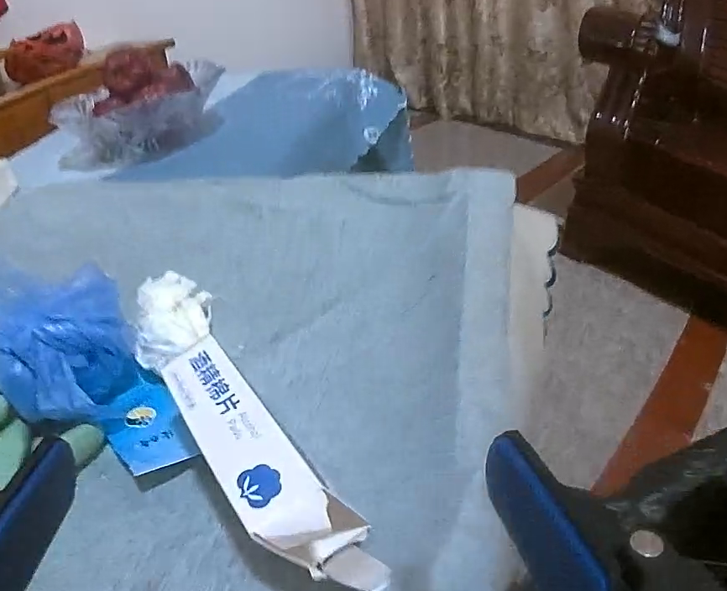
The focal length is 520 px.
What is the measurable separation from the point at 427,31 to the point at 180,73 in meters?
1.791

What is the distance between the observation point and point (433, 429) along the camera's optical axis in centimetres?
23.5

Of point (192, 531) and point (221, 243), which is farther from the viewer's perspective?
point (221, 243)

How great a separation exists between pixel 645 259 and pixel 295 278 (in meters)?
1.203

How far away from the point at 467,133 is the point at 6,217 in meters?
1.907

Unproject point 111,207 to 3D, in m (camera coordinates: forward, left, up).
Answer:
(0.482, 0.258, 0.092)

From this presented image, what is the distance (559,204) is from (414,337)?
4.538 feet

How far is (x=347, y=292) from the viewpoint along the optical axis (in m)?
0.347

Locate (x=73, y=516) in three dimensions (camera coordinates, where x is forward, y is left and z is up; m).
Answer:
(0.210, 0.140, -0.113)

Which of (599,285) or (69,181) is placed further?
(599,285)

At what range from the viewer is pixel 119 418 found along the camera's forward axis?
251 millimetres

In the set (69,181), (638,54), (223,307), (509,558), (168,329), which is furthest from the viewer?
(638,54)

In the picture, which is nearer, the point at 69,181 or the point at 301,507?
the point at 301,507

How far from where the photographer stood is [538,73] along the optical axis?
190.0 cm

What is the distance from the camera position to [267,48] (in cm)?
207.4

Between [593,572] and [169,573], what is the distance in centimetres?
18.7

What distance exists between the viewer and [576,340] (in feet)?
3.377

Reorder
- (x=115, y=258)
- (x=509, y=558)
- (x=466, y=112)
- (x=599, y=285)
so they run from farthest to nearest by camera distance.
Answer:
(x=466, y=112), (x=599, y=285), (x=115, y=258), (x=509, y=558)

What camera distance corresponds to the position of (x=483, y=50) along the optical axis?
78.74 inches

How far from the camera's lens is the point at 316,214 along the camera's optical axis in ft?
1.382

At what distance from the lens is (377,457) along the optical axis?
0.777 feet

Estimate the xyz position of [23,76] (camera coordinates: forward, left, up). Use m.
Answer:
(1.143, 0.947, 0.638)

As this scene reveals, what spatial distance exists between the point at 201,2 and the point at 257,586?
2107mm
